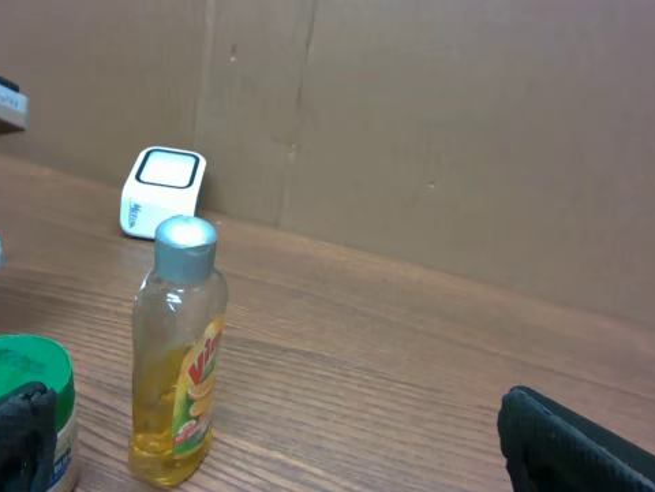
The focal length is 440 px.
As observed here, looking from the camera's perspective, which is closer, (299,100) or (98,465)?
(98,465)

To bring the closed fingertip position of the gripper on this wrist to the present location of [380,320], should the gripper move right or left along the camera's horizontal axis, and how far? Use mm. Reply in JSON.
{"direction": "right", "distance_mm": 64}

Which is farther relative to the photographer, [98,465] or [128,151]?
[128,151]

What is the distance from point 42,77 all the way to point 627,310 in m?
0.900

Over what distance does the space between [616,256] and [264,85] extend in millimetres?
502

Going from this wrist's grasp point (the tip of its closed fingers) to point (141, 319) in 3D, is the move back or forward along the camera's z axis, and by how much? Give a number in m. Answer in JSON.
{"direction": "forward", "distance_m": 0.125}

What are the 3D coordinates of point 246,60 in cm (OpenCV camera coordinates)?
(-10.8, -24.5, 57.8)

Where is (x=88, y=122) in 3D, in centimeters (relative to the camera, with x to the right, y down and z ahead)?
(-37.3, -19.3, 65.6)

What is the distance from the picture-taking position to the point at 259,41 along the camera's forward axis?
566 millimetres

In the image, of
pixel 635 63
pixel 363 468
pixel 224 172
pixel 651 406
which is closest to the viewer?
pixel 363 468

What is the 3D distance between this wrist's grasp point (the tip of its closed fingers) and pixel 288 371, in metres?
0.297

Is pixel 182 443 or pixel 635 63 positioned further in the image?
pixel 635 63

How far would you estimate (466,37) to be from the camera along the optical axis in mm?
525

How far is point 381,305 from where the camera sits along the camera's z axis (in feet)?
1.697

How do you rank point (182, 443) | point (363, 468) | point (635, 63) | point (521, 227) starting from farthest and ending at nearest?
point (521, 227) → point (635, 63) → point (363, 468) → point (182, 443)

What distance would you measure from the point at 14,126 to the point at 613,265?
2.182 feet

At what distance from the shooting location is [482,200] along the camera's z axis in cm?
59.2

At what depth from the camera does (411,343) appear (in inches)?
18.17

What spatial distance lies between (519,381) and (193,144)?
51.1 cm

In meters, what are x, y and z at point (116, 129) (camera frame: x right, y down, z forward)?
(-0.324, -0.179, 0.651)

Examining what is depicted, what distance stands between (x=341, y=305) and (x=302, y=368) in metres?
0.123

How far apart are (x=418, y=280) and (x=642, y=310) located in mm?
292

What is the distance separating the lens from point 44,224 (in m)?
0.519

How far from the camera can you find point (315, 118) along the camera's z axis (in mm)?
590

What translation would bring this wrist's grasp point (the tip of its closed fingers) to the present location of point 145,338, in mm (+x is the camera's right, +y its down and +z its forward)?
(-85, 13, 126)

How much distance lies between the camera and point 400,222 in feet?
2.042

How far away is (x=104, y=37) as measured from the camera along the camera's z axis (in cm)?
60.2
